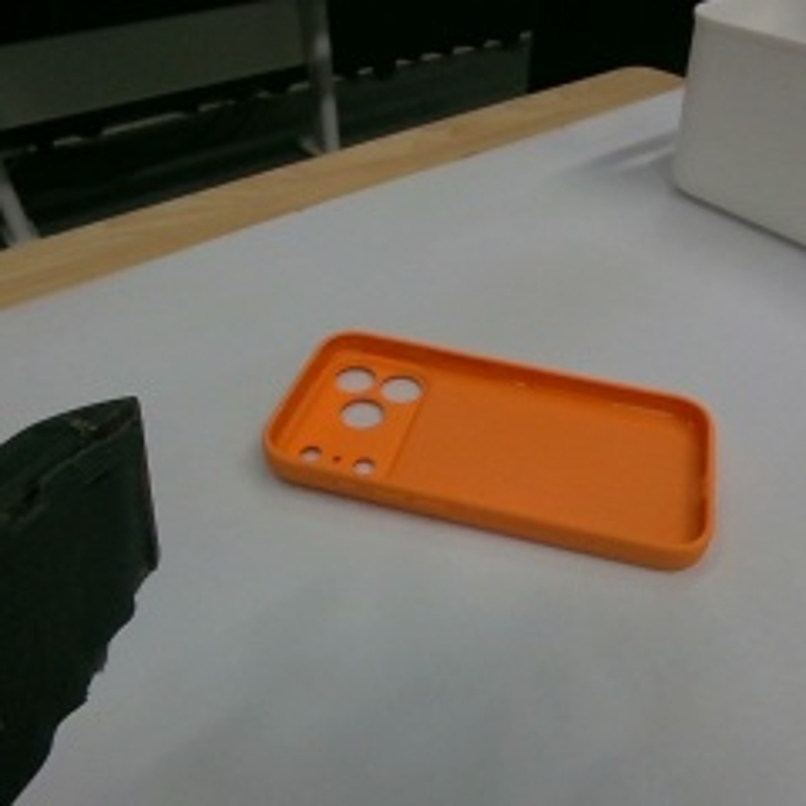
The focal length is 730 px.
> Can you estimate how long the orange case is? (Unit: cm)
Around 15.5 cm.
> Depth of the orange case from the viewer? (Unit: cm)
Around 26.2 cm.
